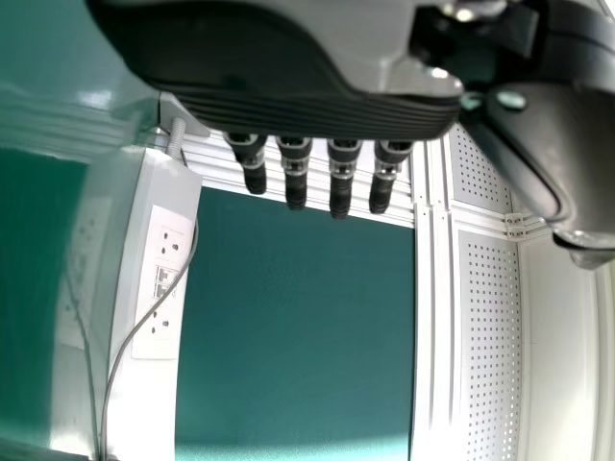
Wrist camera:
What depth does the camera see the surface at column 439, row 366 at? 69 cm.
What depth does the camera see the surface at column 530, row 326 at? 82 cm.
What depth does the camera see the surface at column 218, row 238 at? 58 cm.
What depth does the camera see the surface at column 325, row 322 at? 62 cm.
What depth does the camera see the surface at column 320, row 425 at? 56 cm.
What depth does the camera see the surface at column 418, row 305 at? 70 cm.
